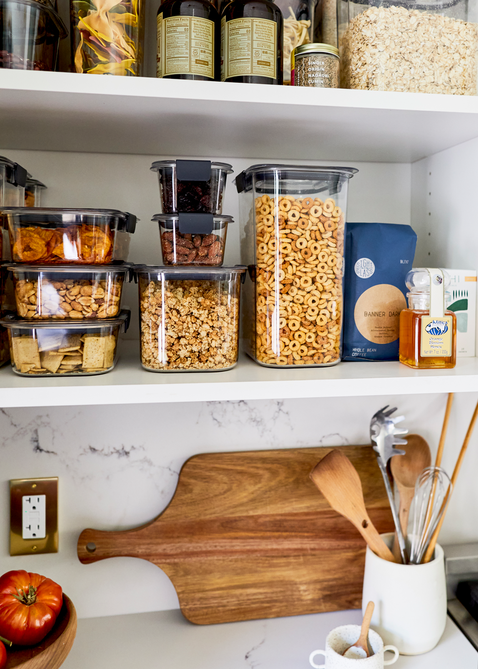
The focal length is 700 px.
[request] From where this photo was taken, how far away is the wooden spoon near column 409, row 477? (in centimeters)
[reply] About 100.4 centimeters.
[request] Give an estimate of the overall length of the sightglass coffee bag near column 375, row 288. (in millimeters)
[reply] About 165 millimeters.
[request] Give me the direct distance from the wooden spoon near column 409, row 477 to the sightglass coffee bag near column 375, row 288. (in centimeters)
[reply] That's roughly 32.1 centimeters.
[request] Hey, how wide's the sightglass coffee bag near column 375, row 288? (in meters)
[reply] Best guess: 0.073 meters.
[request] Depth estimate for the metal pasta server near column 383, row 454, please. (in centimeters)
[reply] About 96.2 centimeters from the camera.
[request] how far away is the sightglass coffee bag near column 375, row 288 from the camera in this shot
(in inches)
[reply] That's 32.9 inches.
